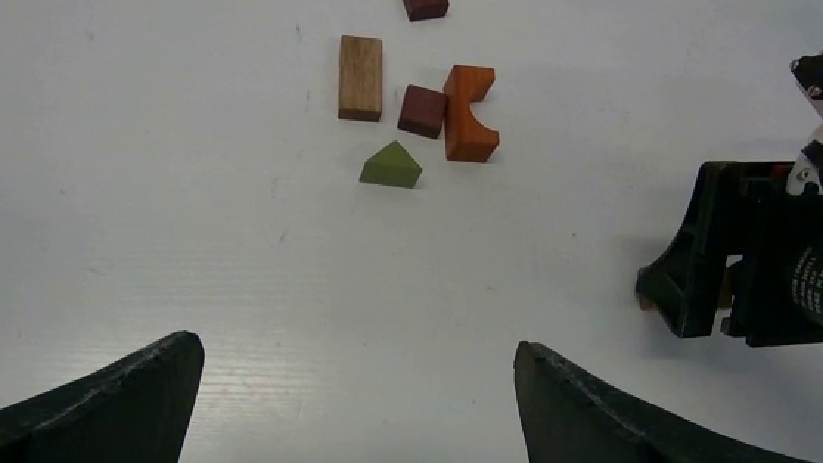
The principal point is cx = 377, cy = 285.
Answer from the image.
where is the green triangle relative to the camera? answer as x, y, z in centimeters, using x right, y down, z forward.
[1.0, -7.6, 37.7]
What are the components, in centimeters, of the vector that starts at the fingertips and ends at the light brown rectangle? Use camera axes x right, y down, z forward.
[-0.4, -17.9, 25.7]
